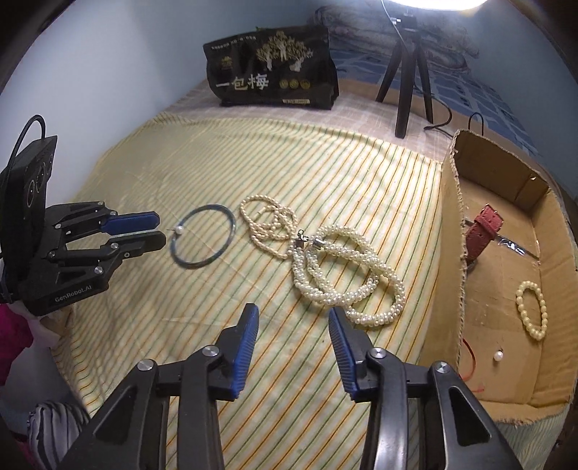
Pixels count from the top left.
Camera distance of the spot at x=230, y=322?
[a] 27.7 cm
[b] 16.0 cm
b
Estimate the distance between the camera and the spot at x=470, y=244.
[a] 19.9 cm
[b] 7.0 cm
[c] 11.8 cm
c
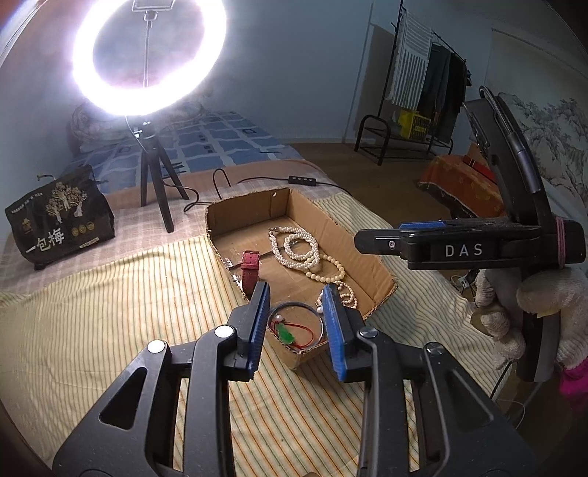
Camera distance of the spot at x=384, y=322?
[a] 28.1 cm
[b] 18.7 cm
a
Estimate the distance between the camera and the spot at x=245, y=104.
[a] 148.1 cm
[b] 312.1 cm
a
